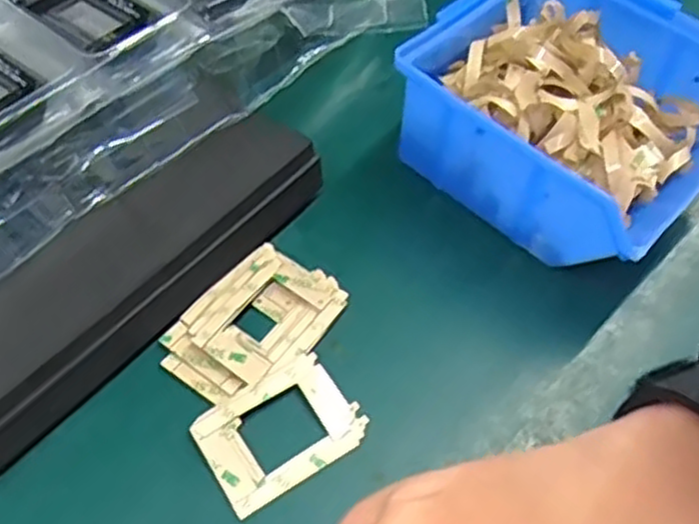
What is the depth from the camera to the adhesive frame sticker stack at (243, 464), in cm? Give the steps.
Edge pixels: (221, 489), (357, 403)
True span across the line of sight ≈ 6.1 cm
Span in the image = √((357 - 221)² + (489 - 403)²) = 161 px
Focal length ≈ 740 px
Distance from the camera = focal length × true span / span in the image = 740 × 6.1 / 161 = 28.0 cm
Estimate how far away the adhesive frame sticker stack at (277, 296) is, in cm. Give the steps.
Edge pixels: (186, 385), (320, 270)
True span across the line of sight ≈ 7.3 cm
Span in the image = √((320 - 186)² + (385 - 270)²) = 177 px
Distance from the camera = focal length × true span / span in the image = 740 × 7.3 / 177 = 30.5 cm
